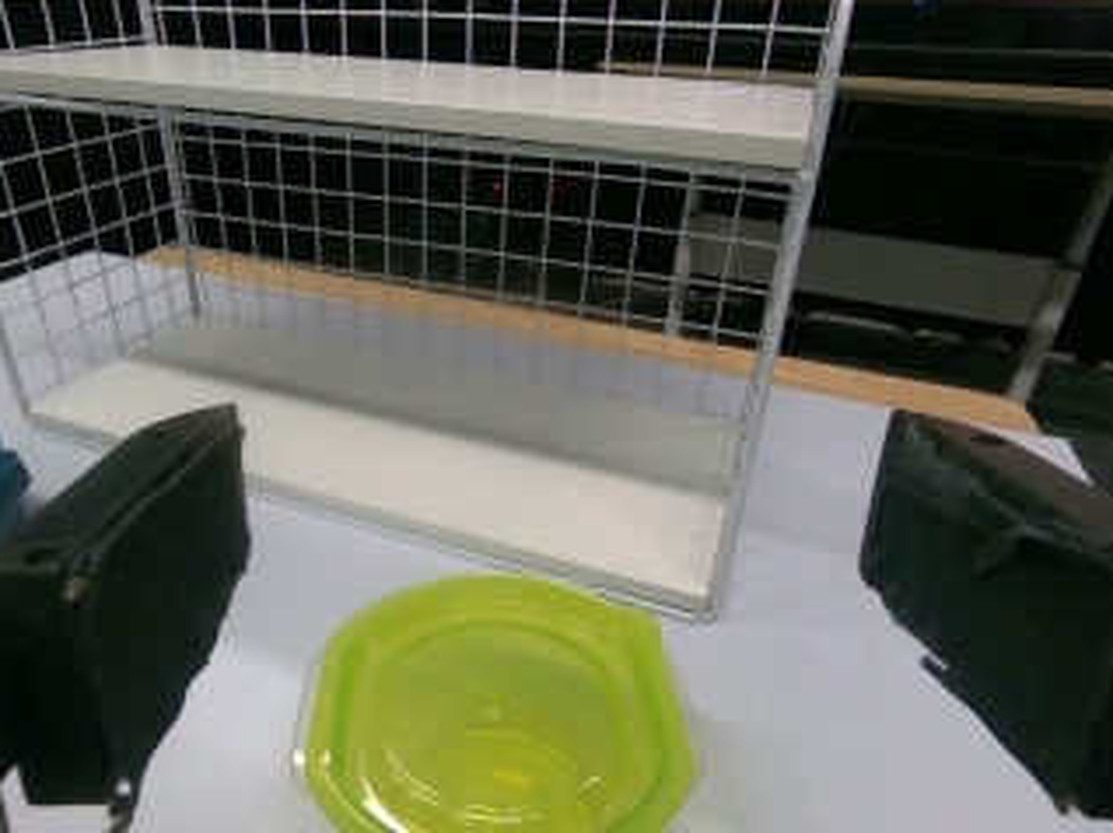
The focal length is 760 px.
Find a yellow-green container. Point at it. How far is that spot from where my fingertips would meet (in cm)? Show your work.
Where the fingertips would meet: at (538, 456), depth: about 11.2 cm
Yellow-green container: at (498, 712), depth: about 21.9 cm
Forward = object depth - fingertip depth = 21.9 - 11.2 = 10.7 cm
Right of the fingertips: about -0.3 cm
Down from the fingertips: about 8.0 cm
Total distance = sqrt(forward^2 + right^2 + down^2) = sqrt(10.7^2 + (-0.3)^2 + 8.0^2) = 13.4 cm
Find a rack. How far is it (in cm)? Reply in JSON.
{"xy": [439, 99], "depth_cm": 27.7}
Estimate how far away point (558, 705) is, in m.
0.220
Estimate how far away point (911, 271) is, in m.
1.670
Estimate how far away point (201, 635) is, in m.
0.085
